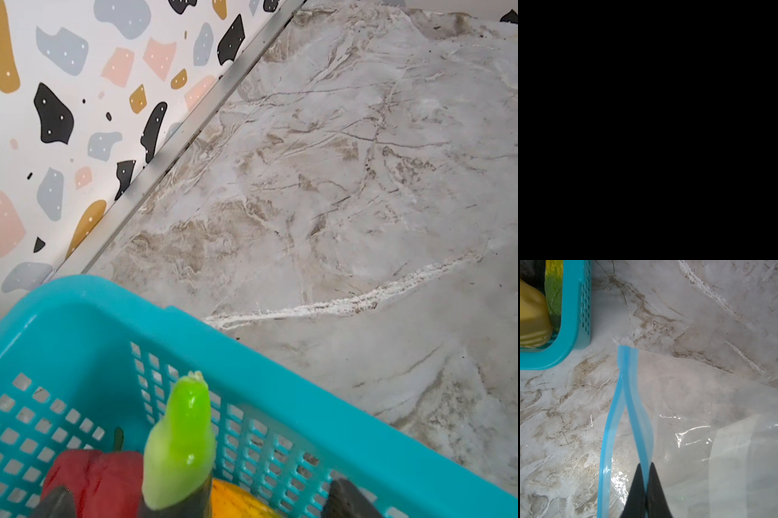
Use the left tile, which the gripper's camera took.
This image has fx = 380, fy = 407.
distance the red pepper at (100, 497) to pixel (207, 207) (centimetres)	22.2
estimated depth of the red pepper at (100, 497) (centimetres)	15.3
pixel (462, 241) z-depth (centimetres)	30.3
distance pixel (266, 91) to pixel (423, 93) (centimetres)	14.4
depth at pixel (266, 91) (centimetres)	40.6
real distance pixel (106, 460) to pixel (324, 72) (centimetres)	38.7
